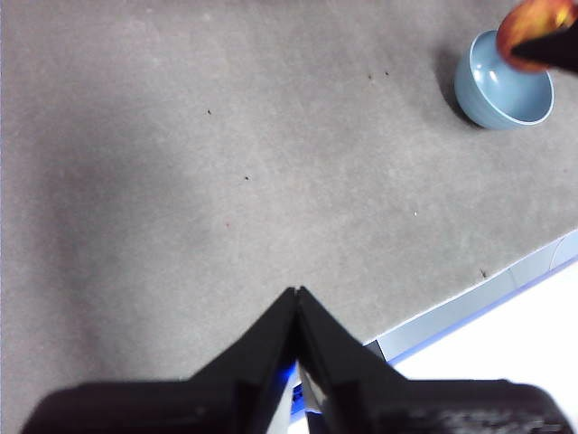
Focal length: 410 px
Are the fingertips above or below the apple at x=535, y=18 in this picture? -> Below.
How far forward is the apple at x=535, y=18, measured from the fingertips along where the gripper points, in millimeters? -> Roughly 284 mm.
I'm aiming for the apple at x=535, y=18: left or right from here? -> Right.
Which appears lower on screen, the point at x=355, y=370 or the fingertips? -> The point at x=355, y=370.
